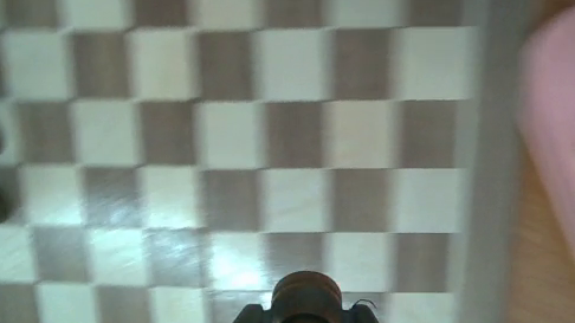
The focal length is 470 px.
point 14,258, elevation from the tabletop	0.0 inches
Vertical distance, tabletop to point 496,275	0.7 inches
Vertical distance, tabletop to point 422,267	0.6 inches
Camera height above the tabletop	8.3 inches
